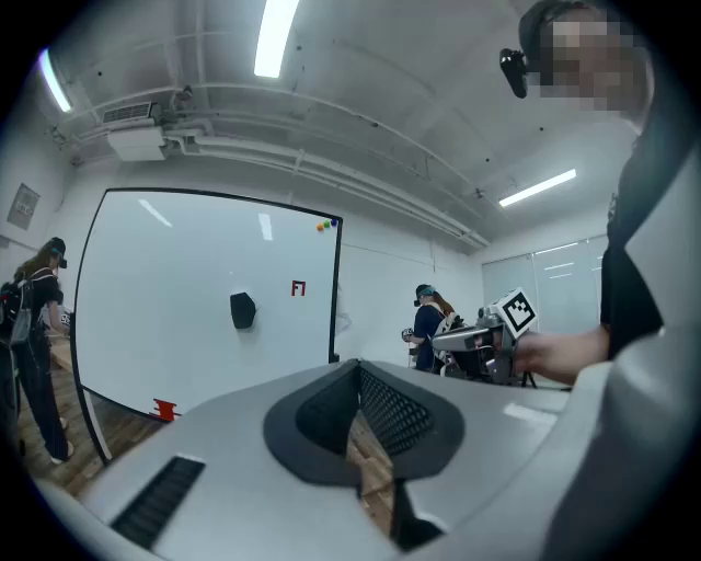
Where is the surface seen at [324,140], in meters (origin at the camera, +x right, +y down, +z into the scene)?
(-0.391, -1.978, 1.930)

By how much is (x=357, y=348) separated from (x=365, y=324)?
1.056ft

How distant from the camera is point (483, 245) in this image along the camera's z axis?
2.941m

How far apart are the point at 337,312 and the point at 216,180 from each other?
7.777ft

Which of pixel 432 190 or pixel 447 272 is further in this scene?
pixel 447 272

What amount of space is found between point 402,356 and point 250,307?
2292 millimetres

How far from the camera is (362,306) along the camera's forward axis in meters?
2.108

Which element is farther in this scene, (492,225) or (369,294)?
(492,225)

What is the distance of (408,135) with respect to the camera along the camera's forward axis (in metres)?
1.815

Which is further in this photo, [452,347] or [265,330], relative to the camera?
[265,330]

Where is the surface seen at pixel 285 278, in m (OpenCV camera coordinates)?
(-0.246, -0.002, 0.583)

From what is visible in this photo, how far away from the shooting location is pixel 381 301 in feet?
7.335

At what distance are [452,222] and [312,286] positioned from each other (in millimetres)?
2667

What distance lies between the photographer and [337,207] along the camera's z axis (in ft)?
7.186

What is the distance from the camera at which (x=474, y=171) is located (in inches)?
85.94

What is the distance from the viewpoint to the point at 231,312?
1.521 ft

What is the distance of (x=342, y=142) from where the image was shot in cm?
174.5
